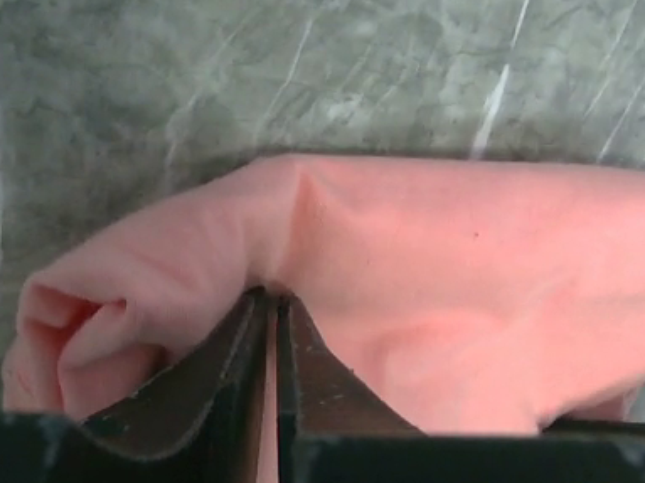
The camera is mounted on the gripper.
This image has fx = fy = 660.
Find the depth of the pink cloth near (x=469, y=260).
=> 16.8 centimetres
Please report the distance between the lens and the surface at (x=553, y=253).
=> 18.1 centimetres
Find the depth of the surface at (x=591, y=329).
=> 20.8 centimetres
What's the depth to the surface at (x=42, y=288)?
=> 11.9 centimetres
Am I right that the surface at (x=334, y=26) is closer to the camera than the surface at (x=63, y=290), or not? True or false?
=> false
What is the distance between the camera and the surface at (x=182, y=39)?
=> 12.4 centimetres
What's the distance from my viewpoint to the surface at (x=68, y=322)?
=> 12.2 centimetres
